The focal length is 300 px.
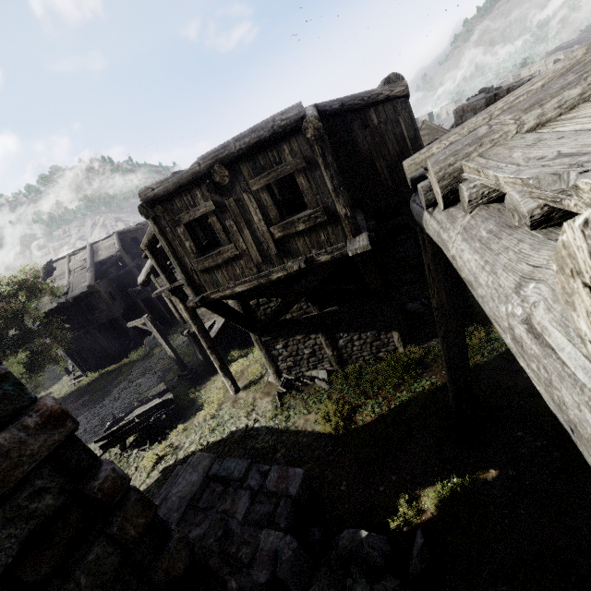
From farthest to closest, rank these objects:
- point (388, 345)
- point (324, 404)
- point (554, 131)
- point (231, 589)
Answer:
1. point (388, 345)
2. point (324, 404)
3. point (231, 589)
4. point (554, 131)

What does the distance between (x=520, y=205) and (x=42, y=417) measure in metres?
3.65

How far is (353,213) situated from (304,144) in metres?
1.81

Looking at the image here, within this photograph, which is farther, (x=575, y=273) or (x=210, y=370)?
(x=210, y=370)

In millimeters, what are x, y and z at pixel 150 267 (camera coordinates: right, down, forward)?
(-6552, -1269, 13312)

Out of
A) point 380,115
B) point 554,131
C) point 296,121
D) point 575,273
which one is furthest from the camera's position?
point 380,115

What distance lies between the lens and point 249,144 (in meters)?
6.35

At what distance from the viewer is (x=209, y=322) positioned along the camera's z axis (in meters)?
14.3

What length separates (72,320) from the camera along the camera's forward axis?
24219 mm

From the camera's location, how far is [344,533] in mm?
5359

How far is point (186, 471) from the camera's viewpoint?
7.67m

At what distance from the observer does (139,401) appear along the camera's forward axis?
45.0 feet

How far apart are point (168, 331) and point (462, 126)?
28145 millimetres

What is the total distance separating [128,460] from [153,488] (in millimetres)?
3026

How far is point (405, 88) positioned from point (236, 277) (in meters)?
6.42

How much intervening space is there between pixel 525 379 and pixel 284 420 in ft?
22.4

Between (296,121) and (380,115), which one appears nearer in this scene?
(296,121)

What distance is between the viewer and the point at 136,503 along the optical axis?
9.71 ft

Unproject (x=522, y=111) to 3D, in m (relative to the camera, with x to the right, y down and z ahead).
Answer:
(1.65, -1.34, 2.15)

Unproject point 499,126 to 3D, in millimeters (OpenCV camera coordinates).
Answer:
(1522, -1260, 2209)

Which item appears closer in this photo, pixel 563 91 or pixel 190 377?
pixel 563 91

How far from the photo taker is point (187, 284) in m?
8.07

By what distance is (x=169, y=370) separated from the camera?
749 inches
